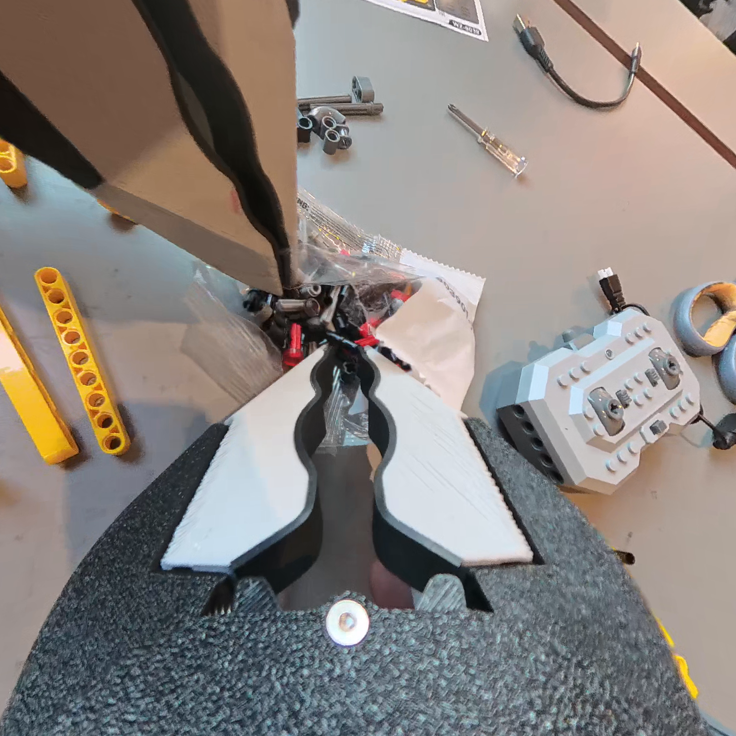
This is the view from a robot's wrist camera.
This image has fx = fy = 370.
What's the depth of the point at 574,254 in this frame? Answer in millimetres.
244 mm
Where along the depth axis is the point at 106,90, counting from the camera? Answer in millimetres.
64 mm
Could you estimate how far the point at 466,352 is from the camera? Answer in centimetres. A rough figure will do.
16 cm
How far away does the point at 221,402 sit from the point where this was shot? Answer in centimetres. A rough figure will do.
14 cm
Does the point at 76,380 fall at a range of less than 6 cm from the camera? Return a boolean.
False
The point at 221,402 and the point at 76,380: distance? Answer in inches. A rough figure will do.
2 in
